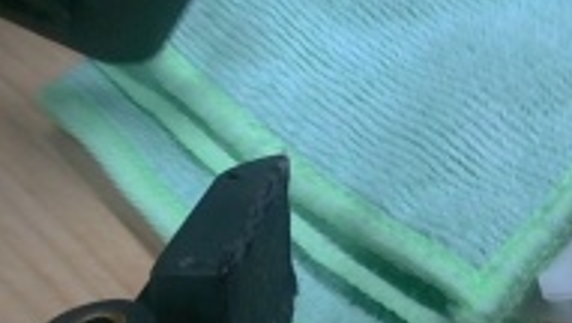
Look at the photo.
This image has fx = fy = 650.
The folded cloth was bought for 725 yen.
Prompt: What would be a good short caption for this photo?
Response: A black gripper reaches toward a folded blue cloth with green trim.

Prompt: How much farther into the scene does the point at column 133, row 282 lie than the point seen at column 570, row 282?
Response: 5.3 cm

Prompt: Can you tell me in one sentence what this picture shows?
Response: A folded light blue cloth with green edging lies on a wooden surface, with the black fingers of a gripper above it.

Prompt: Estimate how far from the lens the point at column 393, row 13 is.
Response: 14.1 cm

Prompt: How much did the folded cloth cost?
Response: The folded cloth cost 725 yen.

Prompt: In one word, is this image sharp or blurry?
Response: Blurry

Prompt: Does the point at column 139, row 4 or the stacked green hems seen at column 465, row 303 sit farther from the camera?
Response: The point at column 139, row 4

